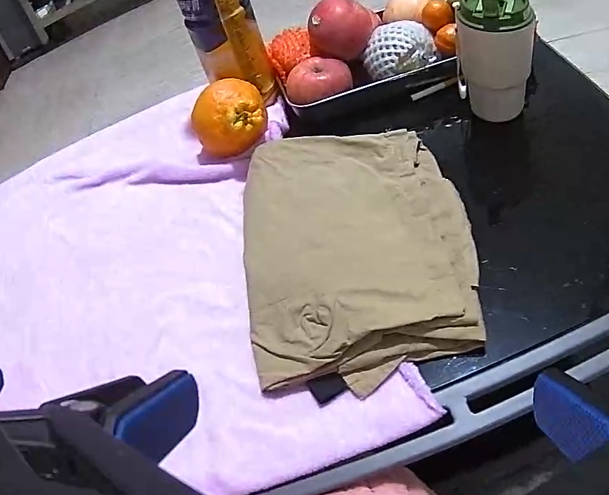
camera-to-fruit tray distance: 0.637 m.
